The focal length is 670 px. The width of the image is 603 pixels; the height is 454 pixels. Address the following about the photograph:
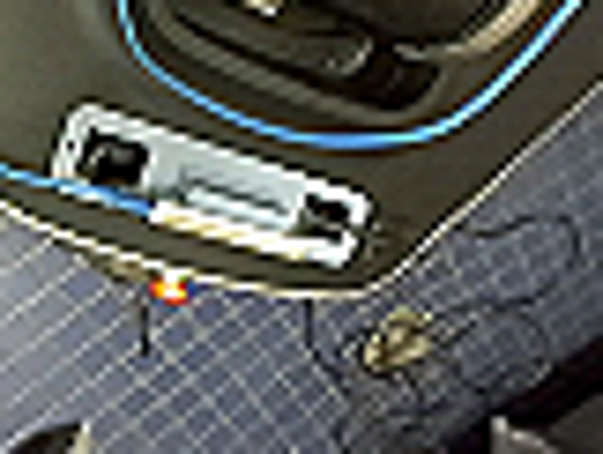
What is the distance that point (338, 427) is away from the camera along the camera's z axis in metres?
1.127

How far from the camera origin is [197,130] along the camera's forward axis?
407 mm

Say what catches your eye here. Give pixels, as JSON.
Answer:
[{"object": "blue cable", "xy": [160, 70]}]

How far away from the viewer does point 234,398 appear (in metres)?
0.996

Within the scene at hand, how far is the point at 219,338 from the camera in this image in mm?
935

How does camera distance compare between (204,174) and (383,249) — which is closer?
(204,174)

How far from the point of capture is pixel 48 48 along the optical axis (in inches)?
13.63

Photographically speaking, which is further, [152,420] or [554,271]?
[554,271]

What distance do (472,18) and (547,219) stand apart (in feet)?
2.635

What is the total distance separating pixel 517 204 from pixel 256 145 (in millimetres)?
756

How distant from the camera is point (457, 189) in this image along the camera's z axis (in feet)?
1.743

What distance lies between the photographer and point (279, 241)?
423mm

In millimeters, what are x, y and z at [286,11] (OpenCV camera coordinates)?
(-11, -148, 457)

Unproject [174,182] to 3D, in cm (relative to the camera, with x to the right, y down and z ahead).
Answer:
(-7.8, -2.7, 40.5)

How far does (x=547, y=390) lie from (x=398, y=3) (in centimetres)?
113.4

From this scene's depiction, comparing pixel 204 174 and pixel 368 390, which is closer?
pixel 204 174

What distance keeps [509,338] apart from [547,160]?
1.068 ft

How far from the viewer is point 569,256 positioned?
1.207m
